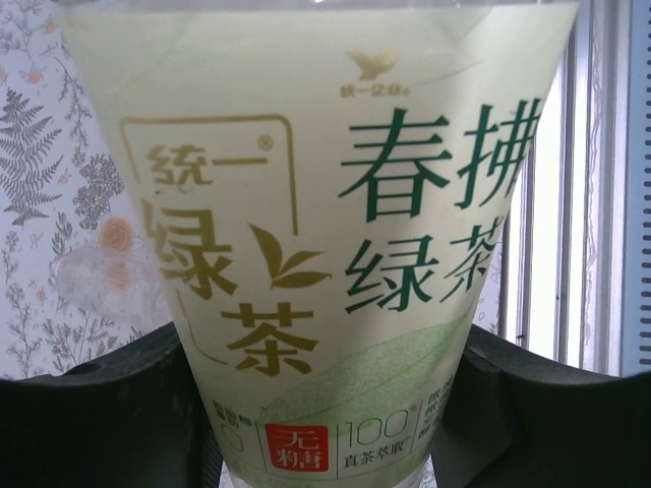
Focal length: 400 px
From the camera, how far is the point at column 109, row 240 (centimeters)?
41.7 centimeters
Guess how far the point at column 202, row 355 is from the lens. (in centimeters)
7.2 centimeters
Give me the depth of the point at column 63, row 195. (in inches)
17.0 inches
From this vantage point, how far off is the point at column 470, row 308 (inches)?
2.9 inches
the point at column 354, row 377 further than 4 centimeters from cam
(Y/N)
Y
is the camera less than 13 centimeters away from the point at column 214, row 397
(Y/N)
Y
